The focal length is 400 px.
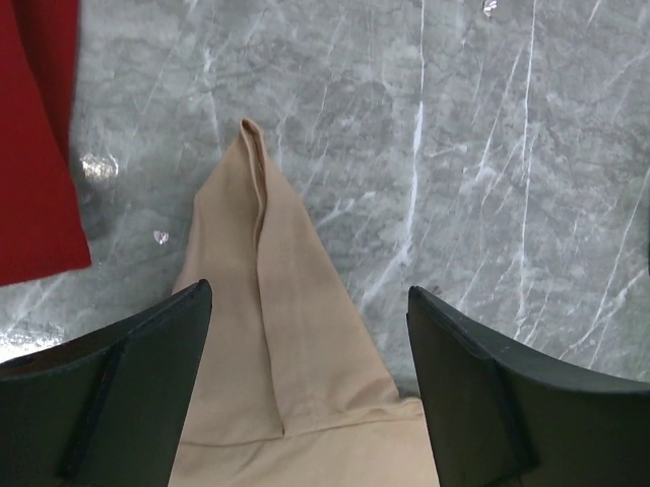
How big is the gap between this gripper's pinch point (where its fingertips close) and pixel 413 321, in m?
0.040

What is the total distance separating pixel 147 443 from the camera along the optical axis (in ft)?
0.324

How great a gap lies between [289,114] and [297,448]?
0.641 feet

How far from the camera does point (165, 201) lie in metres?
0.191

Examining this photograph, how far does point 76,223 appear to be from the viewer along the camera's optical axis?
0.143 meters

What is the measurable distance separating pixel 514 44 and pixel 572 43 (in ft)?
0.211

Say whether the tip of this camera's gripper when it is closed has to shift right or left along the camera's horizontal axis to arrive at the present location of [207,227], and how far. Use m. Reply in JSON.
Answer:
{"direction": "left", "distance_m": 0.053}

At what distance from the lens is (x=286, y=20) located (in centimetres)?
20.5

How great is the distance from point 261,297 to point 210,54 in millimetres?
126

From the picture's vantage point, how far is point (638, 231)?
37.4cm

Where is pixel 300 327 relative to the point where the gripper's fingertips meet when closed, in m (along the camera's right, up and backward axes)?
(-0.008, -0.029, -0.079)

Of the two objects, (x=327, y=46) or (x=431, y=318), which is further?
(x=327, y=46)

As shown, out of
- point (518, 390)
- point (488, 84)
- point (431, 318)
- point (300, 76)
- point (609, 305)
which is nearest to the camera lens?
point (518, 390)

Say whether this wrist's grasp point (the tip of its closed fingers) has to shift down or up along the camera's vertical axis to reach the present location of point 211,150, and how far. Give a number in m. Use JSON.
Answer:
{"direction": "up", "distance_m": 0.065}

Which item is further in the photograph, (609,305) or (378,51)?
(609,305)

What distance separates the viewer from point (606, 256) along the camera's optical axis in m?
0.356

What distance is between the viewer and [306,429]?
0.240 m

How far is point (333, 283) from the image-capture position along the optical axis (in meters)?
0.235

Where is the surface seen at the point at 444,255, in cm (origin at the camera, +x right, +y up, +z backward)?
(8.3, -0.6, -27.1)

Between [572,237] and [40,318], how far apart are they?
372 millimetres

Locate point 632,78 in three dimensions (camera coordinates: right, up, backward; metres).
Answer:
(0.267, 0.145, -0.340)

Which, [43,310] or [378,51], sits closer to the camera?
[43,310]

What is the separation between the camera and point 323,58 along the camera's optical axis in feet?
0.711

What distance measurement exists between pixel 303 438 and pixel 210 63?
216 mm

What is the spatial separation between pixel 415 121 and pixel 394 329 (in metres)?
0.134

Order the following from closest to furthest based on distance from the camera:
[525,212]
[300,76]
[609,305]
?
[300,76], [525,212], [609,305]

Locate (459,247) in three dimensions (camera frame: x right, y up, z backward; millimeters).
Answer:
(95, -1, -277)
